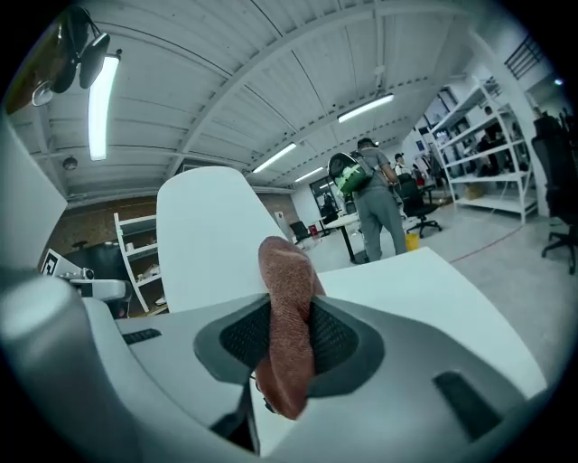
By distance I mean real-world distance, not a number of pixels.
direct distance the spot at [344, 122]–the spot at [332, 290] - 400 cm
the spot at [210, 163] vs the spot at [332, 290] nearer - the spot at [332, 290]
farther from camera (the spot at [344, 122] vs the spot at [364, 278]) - the spot at [344, 122]
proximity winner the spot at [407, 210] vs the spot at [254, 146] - the spot at [407, 210]
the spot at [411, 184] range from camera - 198 cm
